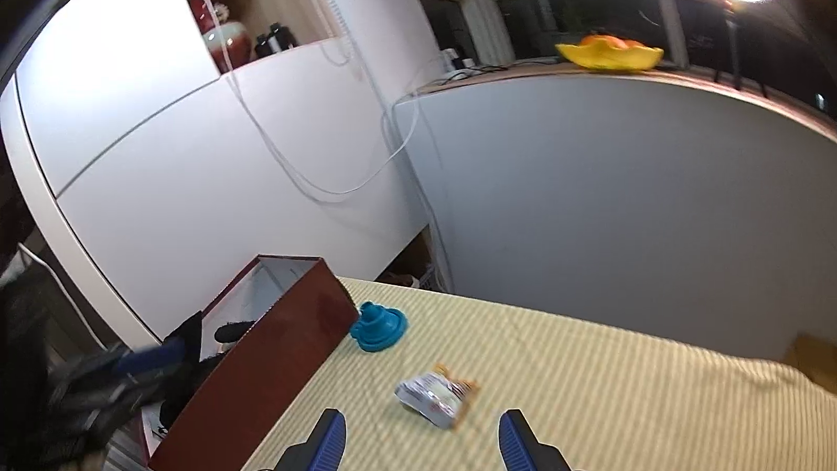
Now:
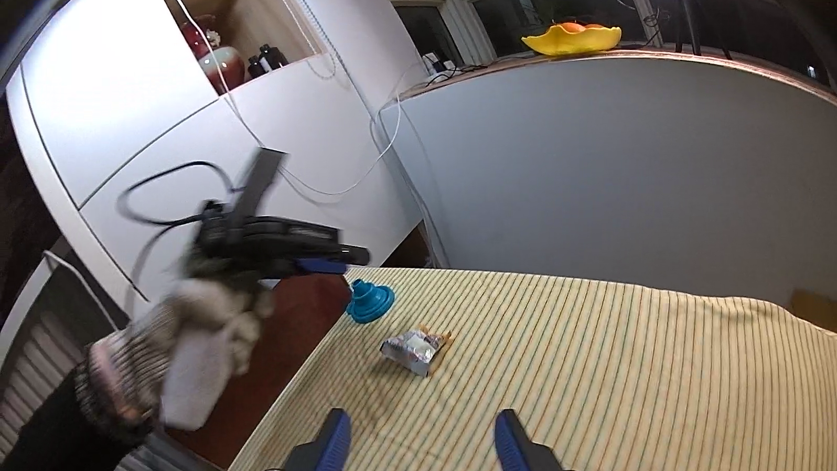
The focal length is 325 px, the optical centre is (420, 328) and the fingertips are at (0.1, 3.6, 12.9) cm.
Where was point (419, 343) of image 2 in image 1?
[442, 391]
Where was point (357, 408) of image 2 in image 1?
[367, 457]
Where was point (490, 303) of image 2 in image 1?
[519, 347]
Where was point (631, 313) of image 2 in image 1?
[667, 375]
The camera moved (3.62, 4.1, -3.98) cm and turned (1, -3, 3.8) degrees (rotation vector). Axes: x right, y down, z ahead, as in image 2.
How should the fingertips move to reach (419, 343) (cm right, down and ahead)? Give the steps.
Match in image 1: (442, 391)
Lens distortion: small
With the camera's turn undone = (442, 391) rotated by (-1, 3, -3.8) degrees = (464, 395)
Parallax in y = 395 − 343 = 52 px
Pixels from centre = 395 − 328 = 67 px
Depth = (focal length × move down − pixels from centre × move ahead) / parallax = (325 × 4.1 − 67 × (-3.98)) / 52 = (1332.5 − (-266.66)) / 52 = 1599.16 / 52 = 30.8 cm
Right of the camera = (x − centre x) × depth / focal length = (419 − 420) × 30.8 / 325 = -0.1 cm
Down from the camera = (y − centre y) × depth / focal length = (343 − 328) × 30.8 / 325 = 1.4 cm
From the fingertips = (right, down, depth) − fingertips = (-0.1, 1.4, 30.8) − (0.1, 3.6, 12.9) = (-0.2, -2.2, 17.9) cm
Is that point where the fingertips would close? no
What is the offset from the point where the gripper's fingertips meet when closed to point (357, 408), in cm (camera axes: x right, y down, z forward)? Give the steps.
Match in image 1: (367, 457)
Lens distortion: too large to triangulate
Depth by eye ≈ 30.3 cm
Right of the camera ≈ -6.1 cm
Down from the camera ≈ 7.7 cm
From the fingertips = (right, down, depth) − fingertips = (-6.1, 7.7, 30.3) − (0.1, 3.6, 12.9) = (-6.2, 4.1, 17.4) cm
Is that point where the fingertips would close? no
